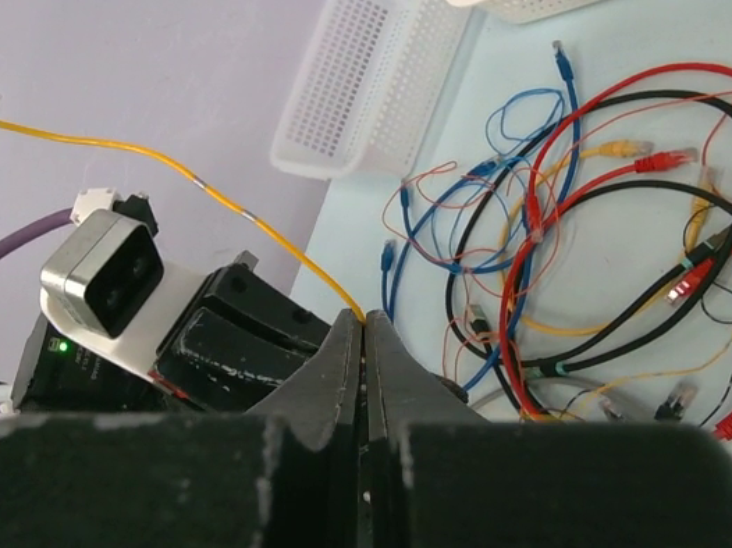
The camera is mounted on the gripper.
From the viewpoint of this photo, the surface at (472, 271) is 0.556 metres away.
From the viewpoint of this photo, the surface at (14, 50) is 0.654 metres away.
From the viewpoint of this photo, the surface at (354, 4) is 0.816 metres away.
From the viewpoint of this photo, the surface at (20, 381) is 0.268 metres away.
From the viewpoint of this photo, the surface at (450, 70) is 0.681 metres away.
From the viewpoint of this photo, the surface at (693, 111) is 0.421 metres away.
